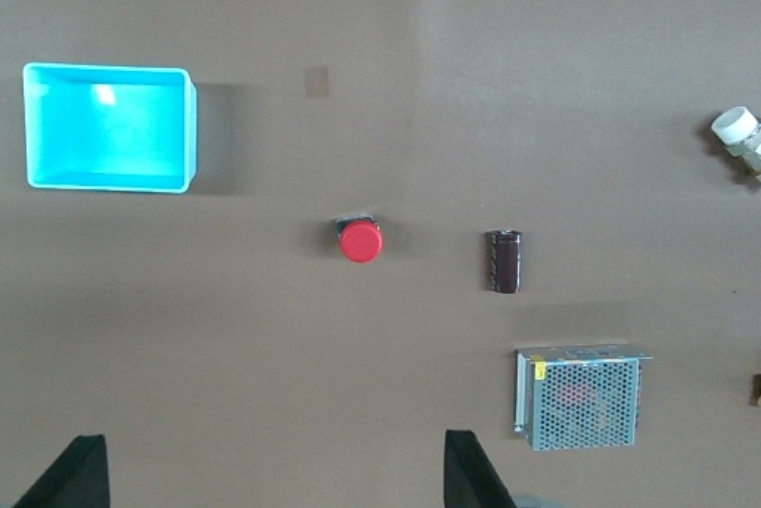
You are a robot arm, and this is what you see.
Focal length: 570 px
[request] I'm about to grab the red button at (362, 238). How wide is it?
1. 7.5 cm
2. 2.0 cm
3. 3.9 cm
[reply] 3.
